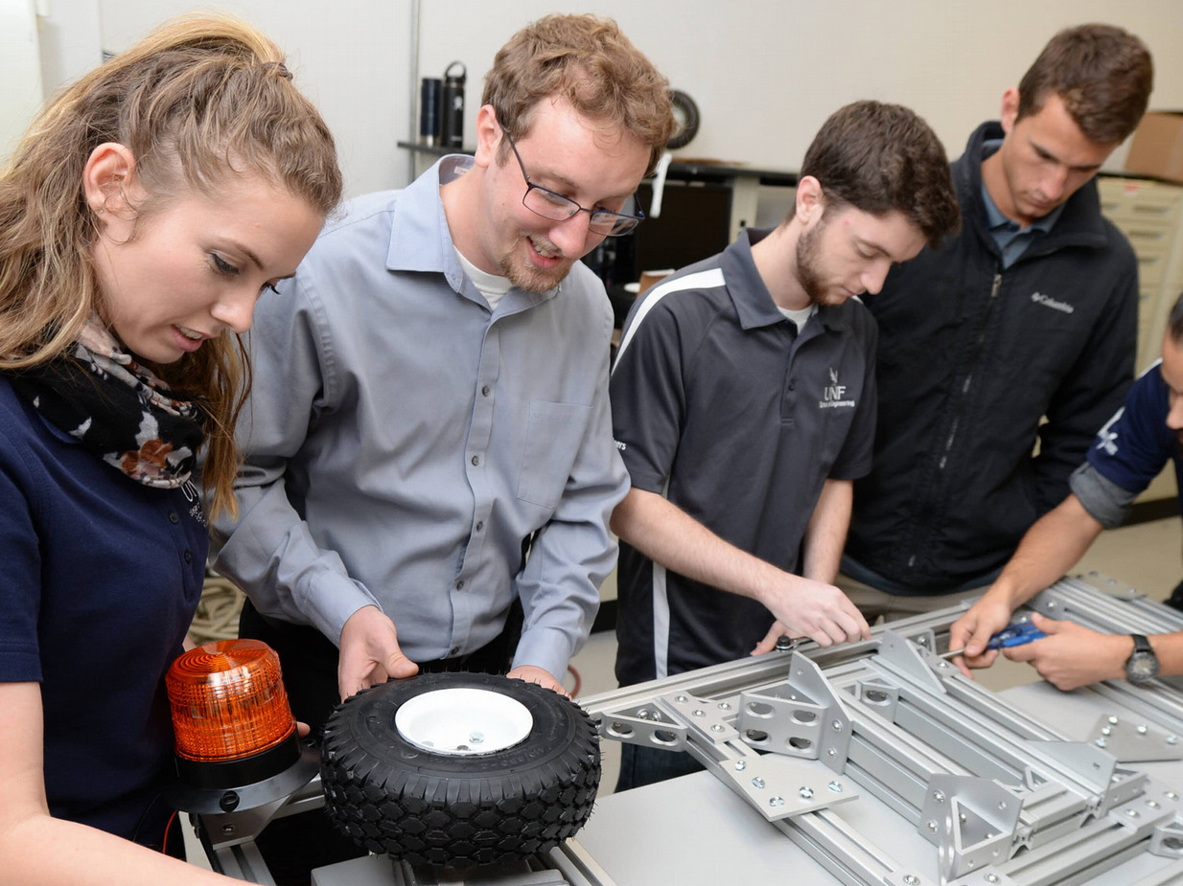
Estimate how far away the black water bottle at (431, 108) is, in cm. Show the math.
Endpoints: (432, 77), (430, 147)
Actual span ≈ 21.0 cm
Apparent span = √((432 − 430)² + (147 − 77)²) = 70 px
Focal length ≈ 1010 px
Depth = focal length × actual span / apparent span = 1010 × 21.0 / 70 = 303.0 cm
